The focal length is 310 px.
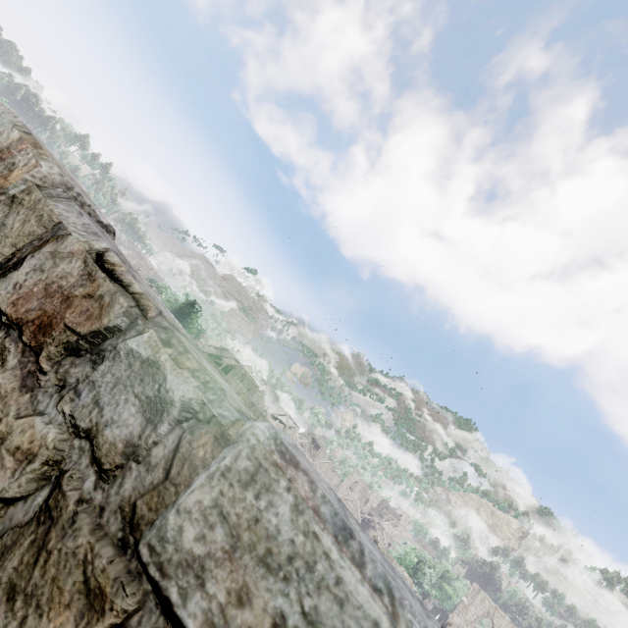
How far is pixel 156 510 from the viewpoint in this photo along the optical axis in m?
0.76

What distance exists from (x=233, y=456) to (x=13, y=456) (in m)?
0.62

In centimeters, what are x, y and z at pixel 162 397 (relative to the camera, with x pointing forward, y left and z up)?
(88, 43, -24)

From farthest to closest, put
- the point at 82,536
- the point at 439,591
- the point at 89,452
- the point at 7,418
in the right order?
the point at 439,591 > the point at 7,418 > the point at 89,452 > the point at 82,536

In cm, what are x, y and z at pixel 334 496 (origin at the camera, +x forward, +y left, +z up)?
(95, -6, -55)

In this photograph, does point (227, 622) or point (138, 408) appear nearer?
point (227, 622)

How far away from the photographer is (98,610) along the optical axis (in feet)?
2.25

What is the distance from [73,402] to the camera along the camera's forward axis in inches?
35.4

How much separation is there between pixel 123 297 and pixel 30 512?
61 centimetres

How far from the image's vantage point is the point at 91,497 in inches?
30.9

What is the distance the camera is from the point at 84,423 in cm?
87

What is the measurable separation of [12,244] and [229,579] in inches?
54.2

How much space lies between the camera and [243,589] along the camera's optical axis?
651 mm

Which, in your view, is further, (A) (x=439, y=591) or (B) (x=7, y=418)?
(A) (x=439, y=591)

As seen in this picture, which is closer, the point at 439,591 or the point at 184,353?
the point at 184,353

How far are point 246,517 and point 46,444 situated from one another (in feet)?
1.98

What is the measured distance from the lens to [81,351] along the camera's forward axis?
968mm

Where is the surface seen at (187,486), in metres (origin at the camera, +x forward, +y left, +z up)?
(0.78, 0.31, -0.43)

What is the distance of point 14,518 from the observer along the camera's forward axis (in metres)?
0.78

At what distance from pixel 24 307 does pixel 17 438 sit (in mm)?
442

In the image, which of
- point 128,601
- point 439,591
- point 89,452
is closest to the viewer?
point 128,601

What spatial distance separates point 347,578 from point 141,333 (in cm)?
85

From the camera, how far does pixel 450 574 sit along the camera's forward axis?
159 feet
